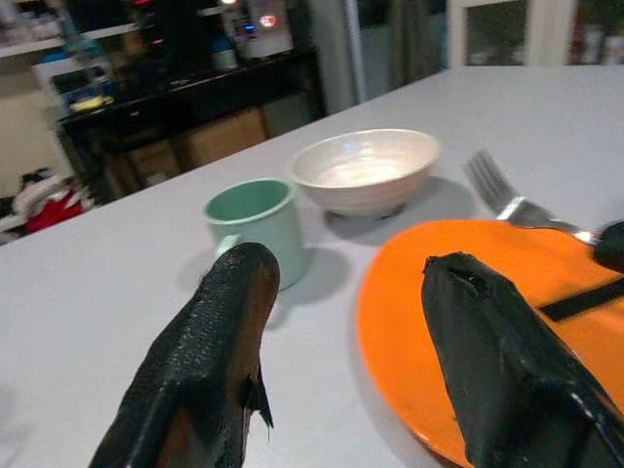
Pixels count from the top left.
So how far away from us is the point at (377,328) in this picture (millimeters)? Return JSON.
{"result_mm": 282}
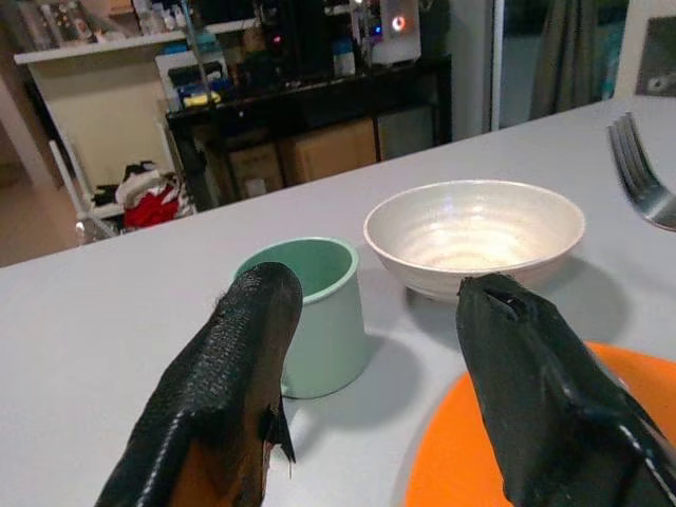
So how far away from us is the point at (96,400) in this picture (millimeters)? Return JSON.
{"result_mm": 313}
